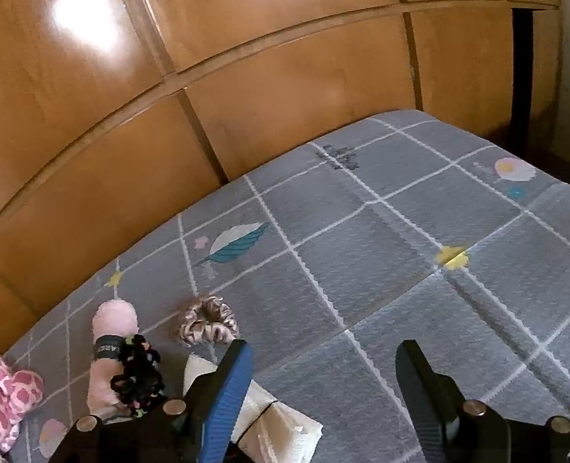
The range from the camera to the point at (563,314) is 15.7 cm.
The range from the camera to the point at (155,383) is 20.1 cm.
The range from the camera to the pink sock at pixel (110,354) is 23.5 cm.
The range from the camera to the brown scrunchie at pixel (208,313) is 26.1 cm.
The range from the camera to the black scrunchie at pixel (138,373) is 20.5 cm.
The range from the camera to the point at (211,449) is 6.6 cm.
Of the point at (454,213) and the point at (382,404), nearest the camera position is the point at (382,404).
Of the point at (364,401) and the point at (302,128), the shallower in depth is the point at (364,401).
